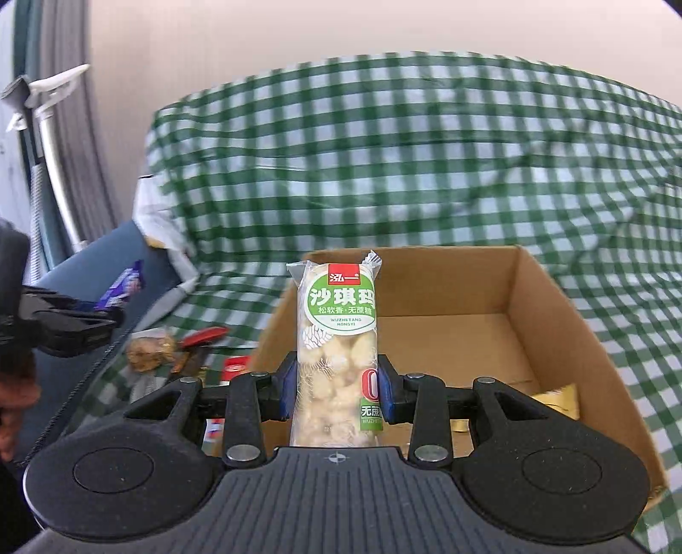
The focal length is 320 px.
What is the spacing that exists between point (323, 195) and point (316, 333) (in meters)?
0.48

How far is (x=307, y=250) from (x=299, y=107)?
29.7 cm

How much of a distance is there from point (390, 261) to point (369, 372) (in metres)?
0.28

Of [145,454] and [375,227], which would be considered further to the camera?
[375,227]

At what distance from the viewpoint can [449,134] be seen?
1.749ft

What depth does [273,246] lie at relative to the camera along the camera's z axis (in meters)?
0.65

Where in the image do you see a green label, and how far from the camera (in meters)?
(340,328), 0.139 meters

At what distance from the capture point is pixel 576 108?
461 millimetres

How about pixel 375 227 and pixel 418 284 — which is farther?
pixel 375 227

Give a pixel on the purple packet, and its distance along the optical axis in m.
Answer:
(122, 289), 0.274 m

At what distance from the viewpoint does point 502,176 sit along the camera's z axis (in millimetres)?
531

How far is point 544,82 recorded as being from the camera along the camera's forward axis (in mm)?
466

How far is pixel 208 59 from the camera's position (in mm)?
651

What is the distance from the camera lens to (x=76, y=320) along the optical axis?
0.559 feet

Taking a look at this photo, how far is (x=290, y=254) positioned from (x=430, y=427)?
0.60 metres

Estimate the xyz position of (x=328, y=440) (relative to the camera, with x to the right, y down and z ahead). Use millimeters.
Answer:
(-3, 59, 112)

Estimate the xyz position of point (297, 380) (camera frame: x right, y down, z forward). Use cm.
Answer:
(-1.6, 3.9, 12.6)

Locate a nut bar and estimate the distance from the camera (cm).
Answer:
(149, 347), 40.3 cm

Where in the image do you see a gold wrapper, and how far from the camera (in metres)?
(559, 399), 0.218 metres

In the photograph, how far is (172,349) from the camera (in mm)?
421
